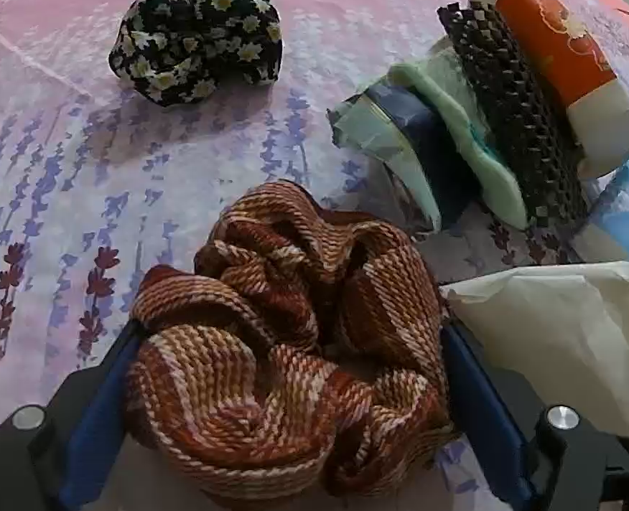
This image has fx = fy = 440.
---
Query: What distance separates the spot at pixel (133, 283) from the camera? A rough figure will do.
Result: About 13 cm.
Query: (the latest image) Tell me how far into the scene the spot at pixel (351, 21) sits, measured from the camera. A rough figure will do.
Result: About 24 cm.
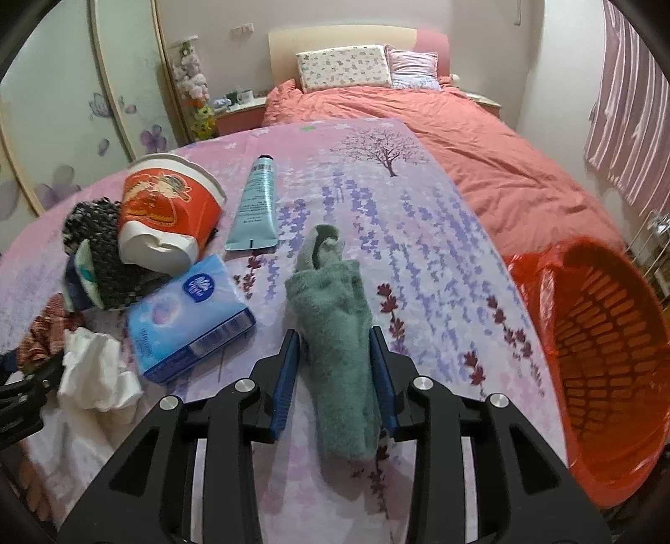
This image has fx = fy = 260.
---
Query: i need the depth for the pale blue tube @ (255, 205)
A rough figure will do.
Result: About 19 cm.
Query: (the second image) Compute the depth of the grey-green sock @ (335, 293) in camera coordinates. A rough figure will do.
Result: About 12 cm.
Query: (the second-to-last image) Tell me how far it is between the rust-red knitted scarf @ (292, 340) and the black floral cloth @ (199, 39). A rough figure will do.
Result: About 13 cm.
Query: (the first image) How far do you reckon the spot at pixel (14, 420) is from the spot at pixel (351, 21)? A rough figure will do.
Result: About 26 cm.
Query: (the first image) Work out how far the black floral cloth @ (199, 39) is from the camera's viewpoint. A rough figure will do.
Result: About 16 cm.
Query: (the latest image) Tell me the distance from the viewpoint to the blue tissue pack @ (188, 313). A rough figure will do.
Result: About 12 cm.
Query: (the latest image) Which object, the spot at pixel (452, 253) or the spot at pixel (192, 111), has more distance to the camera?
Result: The spot at pixel (192, 111).
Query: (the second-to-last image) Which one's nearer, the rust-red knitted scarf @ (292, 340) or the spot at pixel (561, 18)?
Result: The rust-red knitted scarf @ (292, 340).
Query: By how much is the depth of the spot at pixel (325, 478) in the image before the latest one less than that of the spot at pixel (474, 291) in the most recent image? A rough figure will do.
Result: 6 cm.
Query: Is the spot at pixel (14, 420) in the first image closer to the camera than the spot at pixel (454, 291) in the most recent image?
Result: Yes.
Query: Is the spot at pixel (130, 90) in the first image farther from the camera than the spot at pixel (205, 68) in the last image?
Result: No.
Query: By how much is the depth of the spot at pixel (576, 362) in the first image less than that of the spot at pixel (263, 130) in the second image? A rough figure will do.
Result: 24 cm.
